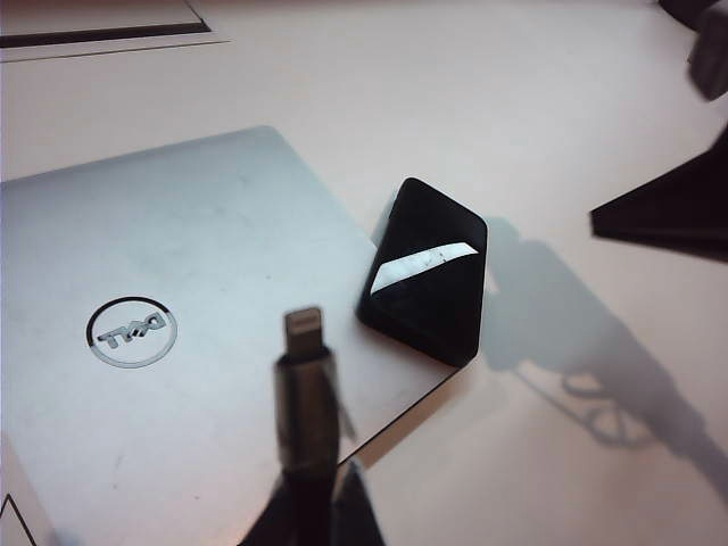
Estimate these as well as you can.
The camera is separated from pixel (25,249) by 10.4 in.
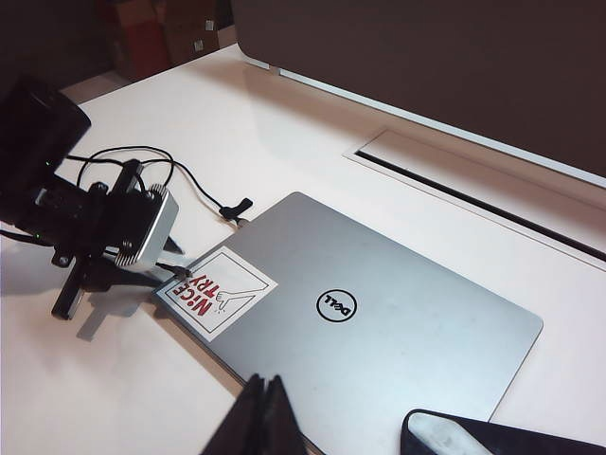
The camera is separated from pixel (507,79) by 22.6 in.
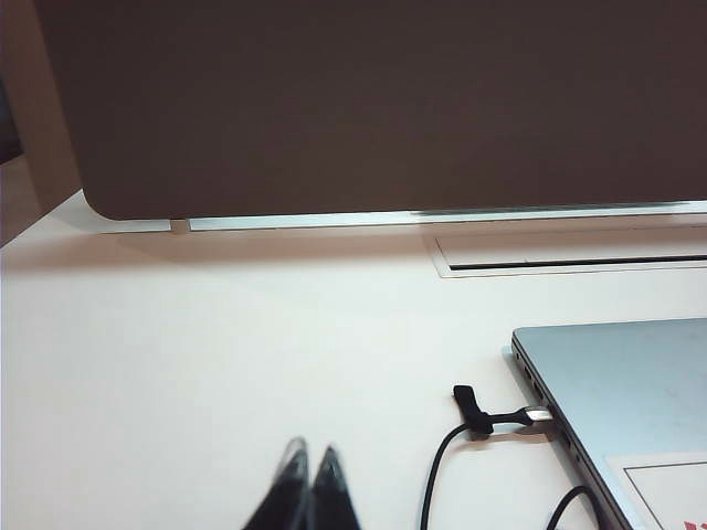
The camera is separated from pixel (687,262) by 21.5 in.
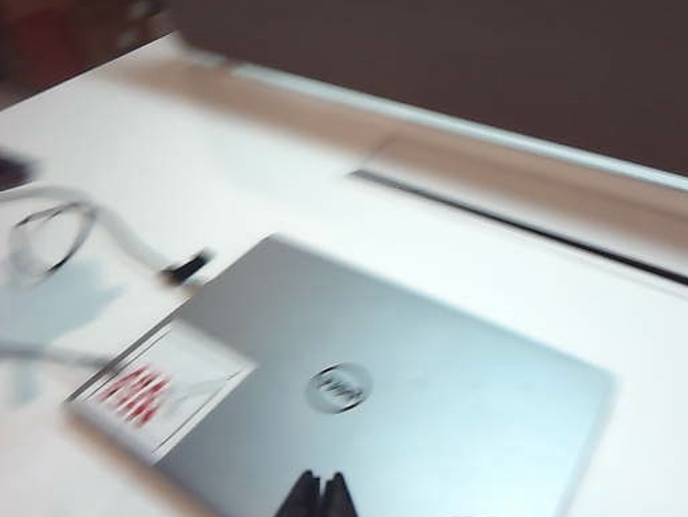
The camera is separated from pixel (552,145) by 25.6 in.
